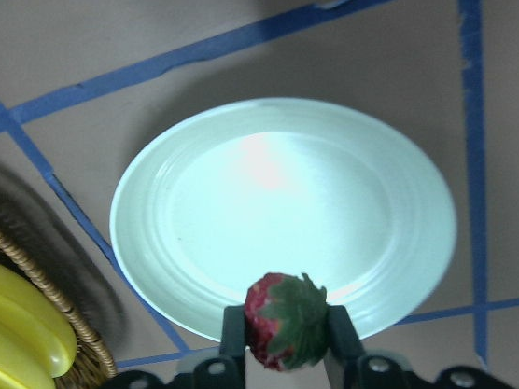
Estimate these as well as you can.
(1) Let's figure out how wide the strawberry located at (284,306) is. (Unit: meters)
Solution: 0.025 meters.
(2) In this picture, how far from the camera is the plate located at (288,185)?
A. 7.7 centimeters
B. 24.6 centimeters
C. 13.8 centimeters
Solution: B
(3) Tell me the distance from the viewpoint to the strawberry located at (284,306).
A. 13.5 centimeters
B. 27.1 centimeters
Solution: A
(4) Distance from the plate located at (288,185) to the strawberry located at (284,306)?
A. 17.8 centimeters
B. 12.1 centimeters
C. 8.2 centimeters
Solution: B
